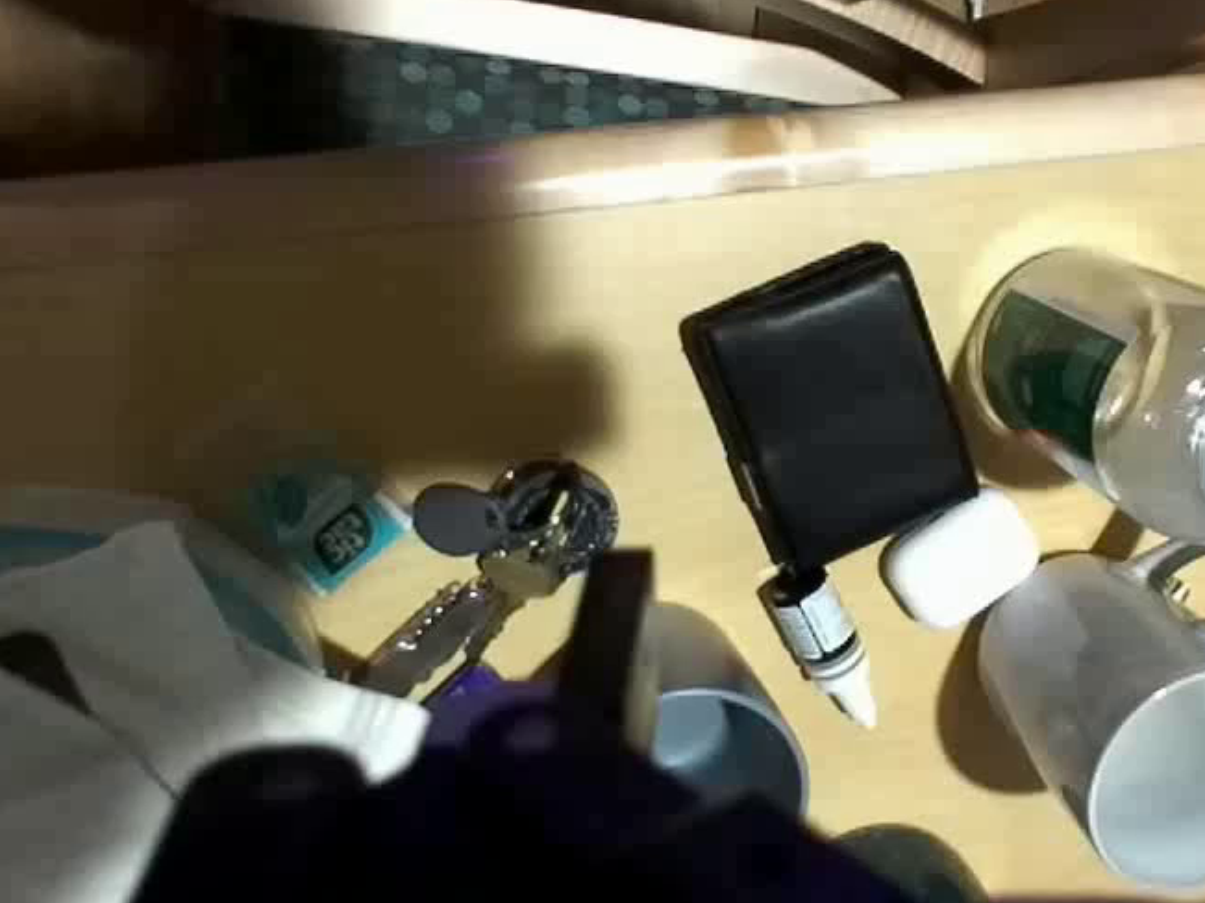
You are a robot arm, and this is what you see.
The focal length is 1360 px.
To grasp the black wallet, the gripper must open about 0.087 m.
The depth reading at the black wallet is 0.499 m.
